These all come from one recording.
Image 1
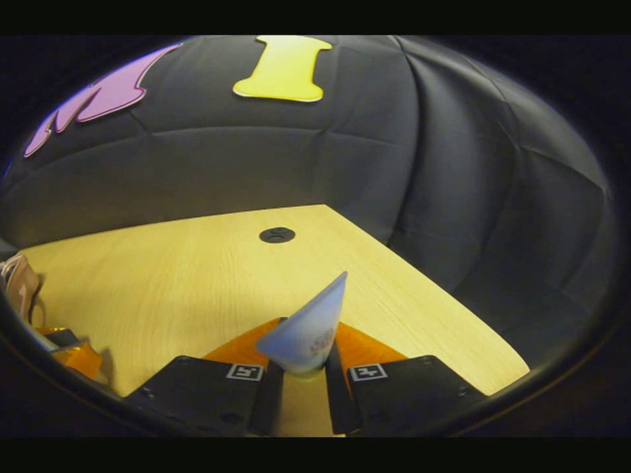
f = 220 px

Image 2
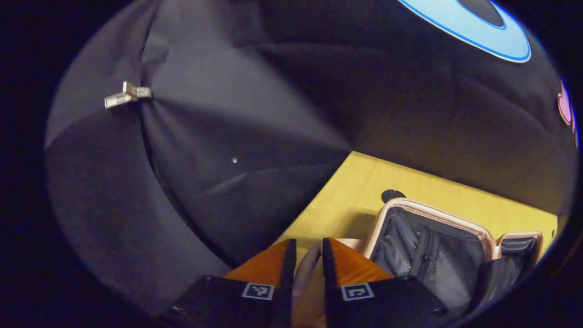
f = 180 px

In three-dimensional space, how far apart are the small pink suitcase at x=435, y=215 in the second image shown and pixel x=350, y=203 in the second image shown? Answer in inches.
I'd say 6.3 inches.
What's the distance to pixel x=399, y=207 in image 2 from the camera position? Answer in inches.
It's roughly 8.2 inches from the lens.
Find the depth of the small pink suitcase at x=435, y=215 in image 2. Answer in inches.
Looks like 6.7 inches.
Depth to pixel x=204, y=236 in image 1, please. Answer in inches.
I'd say 12.6 inches.
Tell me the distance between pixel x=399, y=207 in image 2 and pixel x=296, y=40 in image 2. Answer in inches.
Just about 14.2 inches.
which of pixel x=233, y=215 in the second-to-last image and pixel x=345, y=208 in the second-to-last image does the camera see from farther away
I think pixel x=345, y=208 in the second-to-last image.
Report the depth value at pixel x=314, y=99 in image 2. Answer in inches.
The depth is 14.0 inches.
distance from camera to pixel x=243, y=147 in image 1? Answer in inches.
Roughly 13.5 inches from the viewpoint.
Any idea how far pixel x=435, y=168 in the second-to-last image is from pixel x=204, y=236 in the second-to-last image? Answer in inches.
~24.4 inches
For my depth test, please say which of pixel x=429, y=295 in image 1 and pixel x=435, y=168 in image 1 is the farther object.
Pixel x=435, y=168 in image 1 is the more distant one.
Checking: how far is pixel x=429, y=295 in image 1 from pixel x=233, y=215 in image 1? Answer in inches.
Around 15.3 inches.
